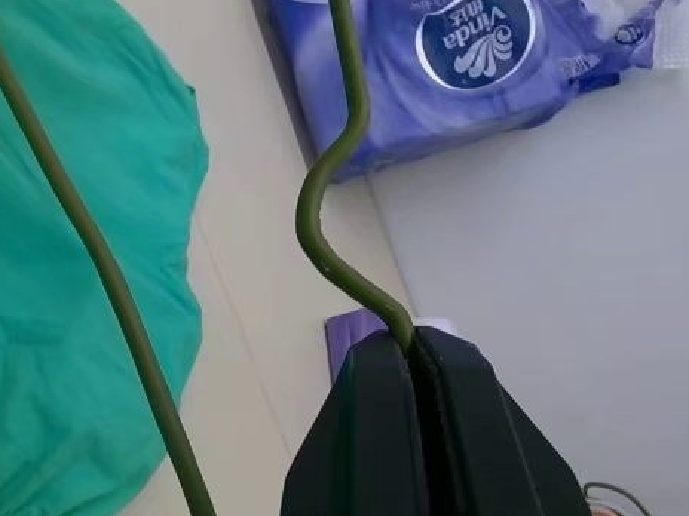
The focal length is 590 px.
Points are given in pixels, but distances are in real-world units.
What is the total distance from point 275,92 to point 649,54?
0.390 metres

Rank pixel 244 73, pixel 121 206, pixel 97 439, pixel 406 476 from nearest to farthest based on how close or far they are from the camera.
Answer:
pixel 406 476, pixel 97 439, pixel 121 206, pixel 244 73

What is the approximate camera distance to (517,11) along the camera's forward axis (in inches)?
22.92

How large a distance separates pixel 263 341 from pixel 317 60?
0.290 m

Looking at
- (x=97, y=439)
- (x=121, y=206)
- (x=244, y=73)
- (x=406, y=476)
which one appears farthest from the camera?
(x=244, y=73)

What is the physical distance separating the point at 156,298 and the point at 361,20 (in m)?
0.382

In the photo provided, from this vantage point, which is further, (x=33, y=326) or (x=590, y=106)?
(x=590, y=106)

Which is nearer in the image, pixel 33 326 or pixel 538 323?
pixel 33 326

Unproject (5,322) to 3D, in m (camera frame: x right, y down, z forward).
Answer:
(-0.118, 0.022, 0.200)

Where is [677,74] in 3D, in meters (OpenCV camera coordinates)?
(0.355, -0.195, 0.629)

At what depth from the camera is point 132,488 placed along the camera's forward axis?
0.219 m

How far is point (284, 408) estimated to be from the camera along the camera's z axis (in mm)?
400

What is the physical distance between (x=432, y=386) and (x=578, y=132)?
2.164ft

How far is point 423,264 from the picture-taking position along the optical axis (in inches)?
28.90

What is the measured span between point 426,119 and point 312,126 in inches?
4.28

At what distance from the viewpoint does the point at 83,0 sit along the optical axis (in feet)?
1.000

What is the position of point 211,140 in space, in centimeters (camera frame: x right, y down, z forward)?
(-9.5, -8.4, 42.3)

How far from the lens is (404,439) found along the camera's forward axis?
0.067 metres

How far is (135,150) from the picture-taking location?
1.027ft

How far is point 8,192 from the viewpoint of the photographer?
0.694ft

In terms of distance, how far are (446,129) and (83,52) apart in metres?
0.354

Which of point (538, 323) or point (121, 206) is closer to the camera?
point (121, 206)

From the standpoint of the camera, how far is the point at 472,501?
0.059 meters
